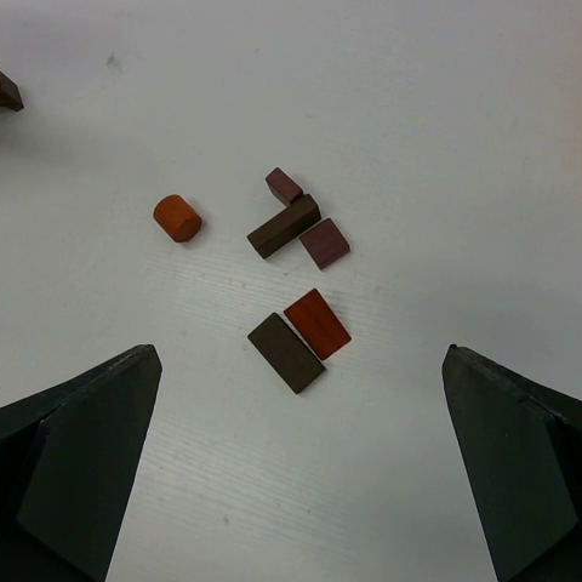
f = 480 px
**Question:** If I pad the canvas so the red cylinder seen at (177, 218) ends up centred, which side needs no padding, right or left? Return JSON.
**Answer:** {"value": "right"}

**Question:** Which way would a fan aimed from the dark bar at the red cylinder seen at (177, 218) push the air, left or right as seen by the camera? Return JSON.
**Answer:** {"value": "left"}

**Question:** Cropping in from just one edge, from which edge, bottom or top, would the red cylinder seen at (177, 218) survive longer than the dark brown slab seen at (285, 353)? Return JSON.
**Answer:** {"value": "bottom"}

